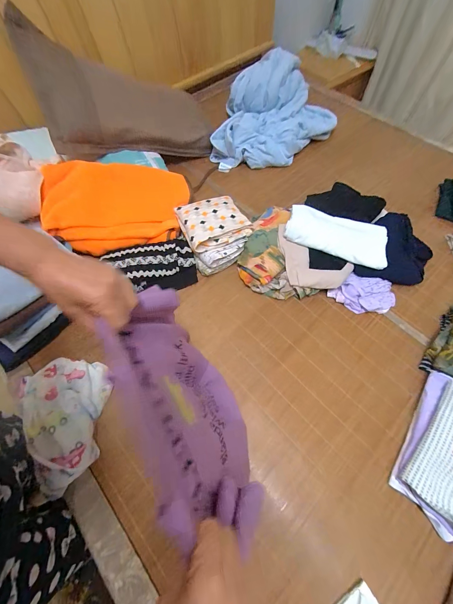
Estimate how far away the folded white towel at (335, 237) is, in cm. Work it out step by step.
Edges: (286, 222), (385, 250)
True span ≈ 30.5 cm
Apparent span = sqrt((385 - 286)^2 + (250 - 222)^2) = 103 px
Focal length ≈ 250 px
Distance = focal length * true span / apparent span = 250 * 30.5 / 103 = 74.0 cm
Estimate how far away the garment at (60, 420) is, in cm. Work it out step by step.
Edges: (60, 357), (60, 497)
True span ≈ 32.9 cm
Apparent span = 497 - 357 = 140 px
Distance = focal length * true span / apparent span = 250 * 32.9 / 140 = 58.8 cm
